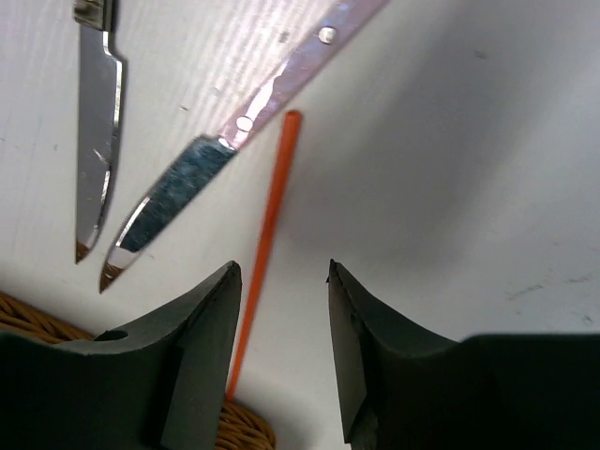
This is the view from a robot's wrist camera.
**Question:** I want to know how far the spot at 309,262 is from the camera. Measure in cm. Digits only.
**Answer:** 18.5

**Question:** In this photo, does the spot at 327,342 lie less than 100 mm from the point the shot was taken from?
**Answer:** No

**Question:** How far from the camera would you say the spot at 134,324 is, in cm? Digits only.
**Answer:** 8.4

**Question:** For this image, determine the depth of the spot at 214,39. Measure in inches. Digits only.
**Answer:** 5.7

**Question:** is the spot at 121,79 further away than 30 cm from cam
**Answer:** No

